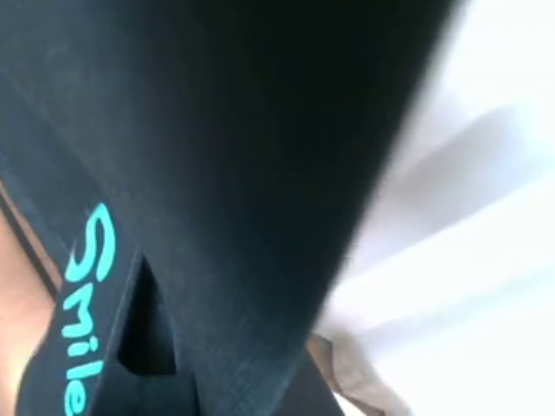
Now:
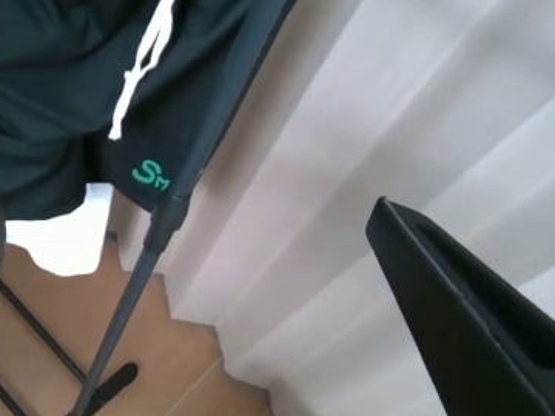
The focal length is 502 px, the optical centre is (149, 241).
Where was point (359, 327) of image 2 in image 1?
[452, 284]
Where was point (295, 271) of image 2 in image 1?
[387, 211]
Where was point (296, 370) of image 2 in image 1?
[365, 321]
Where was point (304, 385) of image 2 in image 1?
[370, 338]
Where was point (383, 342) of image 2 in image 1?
[476, 305]
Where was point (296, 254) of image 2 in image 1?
[393, 192]
